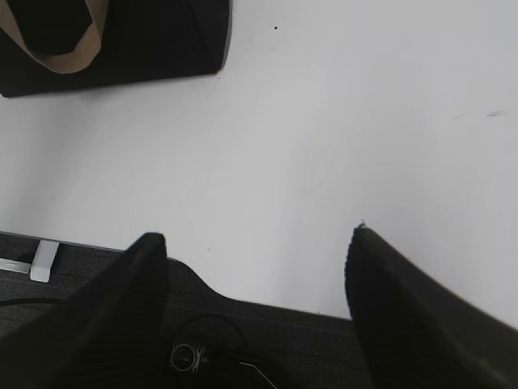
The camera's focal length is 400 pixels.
Give the two-axis move, ignoring depth, that centers the gripper on the bag at (x=146, y=40). Answer in cm. Return JSON. Use signs: + is right and down.
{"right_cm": -9.3, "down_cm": -3.8}

I'd like the distance from the camera to the bag at (x=146, y=40). Answer in cm. Return JSON.
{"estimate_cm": 35.5}

